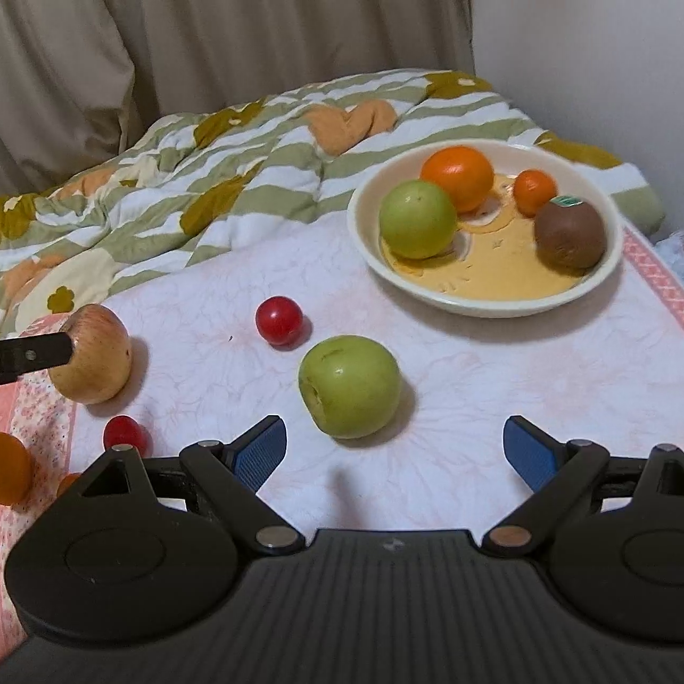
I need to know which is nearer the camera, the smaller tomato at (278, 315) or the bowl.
The smaller tomato sits closer.

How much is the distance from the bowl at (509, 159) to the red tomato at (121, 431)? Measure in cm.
Roughly 36.8 cm.

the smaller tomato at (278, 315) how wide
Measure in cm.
My estimate is 3.3 cm.

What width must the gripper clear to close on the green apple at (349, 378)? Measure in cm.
Probably around 5.1 cm.

